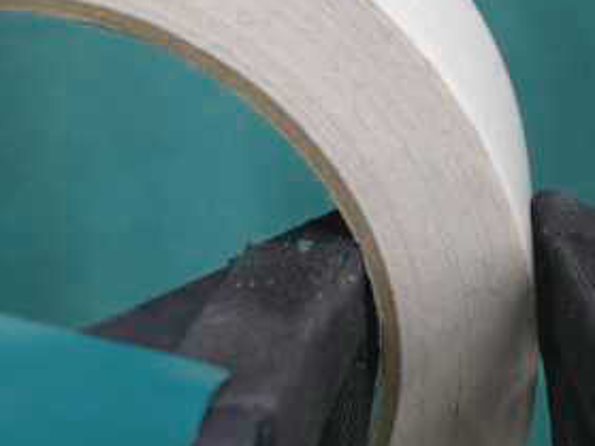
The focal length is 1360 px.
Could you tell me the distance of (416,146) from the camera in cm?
12.6

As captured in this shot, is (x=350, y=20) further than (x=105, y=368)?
Yes

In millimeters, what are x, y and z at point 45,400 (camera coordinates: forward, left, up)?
(86, 16, -11)

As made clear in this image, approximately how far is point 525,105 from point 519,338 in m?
0.254

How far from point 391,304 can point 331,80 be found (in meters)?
0.024

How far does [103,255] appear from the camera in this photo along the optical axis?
39.5cm

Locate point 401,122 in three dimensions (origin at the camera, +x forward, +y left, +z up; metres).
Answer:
(0.125, -0.010, 0.009)

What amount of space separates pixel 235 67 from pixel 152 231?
0.273 m

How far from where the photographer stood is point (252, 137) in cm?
39.7

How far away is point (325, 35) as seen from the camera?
0.399ft

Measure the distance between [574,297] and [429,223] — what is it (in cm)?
2.0

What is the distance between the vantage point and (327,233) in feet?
0.436

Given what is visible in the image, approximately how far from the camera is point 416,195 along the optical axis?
0.420 ft

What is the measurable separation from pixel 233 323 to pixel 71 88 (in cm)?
32.1

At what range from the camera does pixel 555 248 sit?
0.126 metres

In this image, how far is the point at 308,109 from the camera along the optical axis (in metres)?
0.125

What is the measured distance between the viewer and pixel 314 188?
15.27 inches

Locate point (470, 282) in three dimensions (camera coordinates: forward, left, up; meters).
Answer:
(0.132, -0.017, -0.006)
